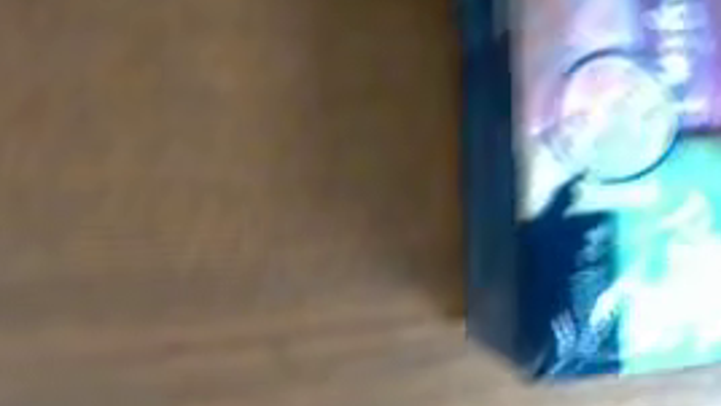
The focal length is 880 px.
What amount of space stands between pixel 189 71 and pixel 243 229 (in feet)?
0.135

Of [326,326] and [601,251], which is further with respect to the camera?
[326,326]

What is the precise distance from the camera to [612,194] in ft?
0.578

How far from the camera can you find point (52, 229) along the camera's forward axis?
0.699ft

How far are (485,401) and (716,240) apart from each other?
0.273ft

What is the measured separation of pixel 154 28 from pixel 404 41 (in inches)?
2.45

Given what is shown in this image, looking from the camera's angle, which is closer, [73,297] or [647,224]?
[647,224]

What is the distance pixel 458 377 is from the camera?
235 mm

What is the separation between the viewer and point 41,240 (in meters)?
0.213

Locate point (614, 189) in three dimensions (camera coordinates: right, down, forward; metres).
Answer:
(0.052, -0.003, 0.176)

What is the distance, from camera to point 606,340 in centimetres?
18.2

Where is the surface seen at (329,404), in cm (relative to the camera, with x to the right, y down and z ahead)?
(-0.7, 5.2, 22.8)

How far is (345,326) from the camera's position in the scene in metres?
0.228

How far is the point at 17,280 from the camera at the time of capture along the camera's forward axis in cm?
21.2

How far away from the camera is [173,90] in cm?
21.6

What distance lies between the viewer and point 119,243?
21.6 centimetres

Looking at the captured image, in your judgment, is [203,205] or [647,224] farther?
[203,205]

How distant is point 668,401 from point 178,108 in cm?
15.8

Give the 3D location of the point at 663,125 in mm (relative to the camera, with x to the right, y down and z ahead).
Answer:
(63, -16, 176)

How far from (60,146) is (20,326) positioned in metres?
0.043

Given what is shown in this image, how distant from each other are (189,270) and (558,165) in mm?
96
